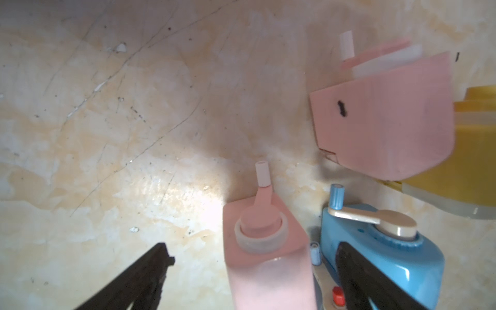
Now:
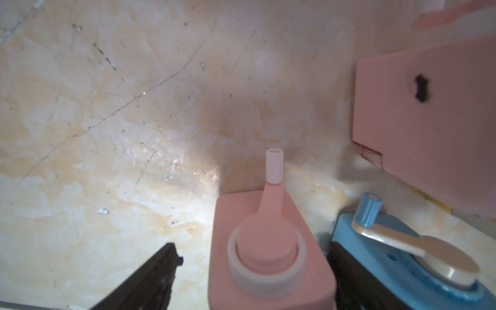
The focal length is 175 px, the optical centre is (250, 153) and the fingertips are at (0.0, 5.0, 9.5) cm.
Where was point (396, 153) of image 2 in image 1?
[342, 150]
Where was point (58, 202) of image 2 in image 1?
[100, 226]
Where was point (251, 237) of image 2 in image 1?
[249, 217]
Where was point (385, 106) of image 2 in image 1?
[329, 121]
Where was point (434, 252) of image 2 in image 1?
[386, 218]
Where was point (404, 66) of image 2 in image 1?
[332, 96]
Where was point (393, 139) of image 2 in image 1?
[338, 142]
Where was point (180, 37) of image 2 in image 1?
[187, 95]
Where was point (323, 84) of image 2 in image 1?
[289, 111]
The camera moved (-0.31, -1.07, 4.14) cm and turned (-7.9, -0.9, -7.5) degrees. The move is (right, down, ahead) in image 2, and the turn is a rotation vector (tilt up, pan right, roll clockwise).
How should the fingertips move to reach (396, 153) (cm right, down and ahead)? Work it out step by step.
Match in image 1: (342, 150)
Lens distortion: small
Corrected for the turn = (342, 150) rotated by (7.9, 0.9, 7.5) degrees = (347, 138)
Shift in x = 347 - 396 = -49 px
Pixels from centre = 347 - 250 = 97 px
Depth = (focal length × move right - pixels from centre × move ahead) / shift = (175 × (-0.31) - 97 × 4.14) / (-49) = (-54.25 - 401.58) / (-49) = -455.83 / (-49) = 9.3 cm
Right of the camera = (x - centre x) × depth / focal length = (396 - 250) × 9.3 / 175 = 7.8 cm
Down from the camera = (y - centre y) × depth / focal length = (153 - 153) × 9.3 / 175 = 0.0 cm
Offset = (right, down, depth) - fingertips = (7.8, 0.0, 9.3) - (0.0, 5.0, 9.5) = (7.8, -5.0, -0.2) cm
Between the fingers? no
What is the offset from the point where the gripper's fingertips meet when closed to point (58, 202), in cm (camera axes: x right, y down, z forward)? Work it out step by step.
Match in image 1: (100, 226)
Lens distortion: small
Corrected for the turn = (100, 226) rotated by (7.9, 0.9, 7.5) degrees = (104, 180)
Shift in x = 104 - 58 = 46 px
Pixels from centre = 104 - 250 = -146 px
Depth = (focal length × move right - pixels from centre × move ahead) / shift = (175 × (-0.31) - (-146) × 4.14) / 46 = (-54.25 - (-604.44)) / 46 = 550.19 / 46 = 12.0 cm
Right of the camera ≈ -13.3 cm
Down from the camera ≈ 3.2 cm
Offset = (right, down, depth) - fingertips = (-13.3, 3.2, 12.0) - (0.0, 5.0, 9.5) = (-13.3, -1.8, 2.5) cm
Between the fingers? no
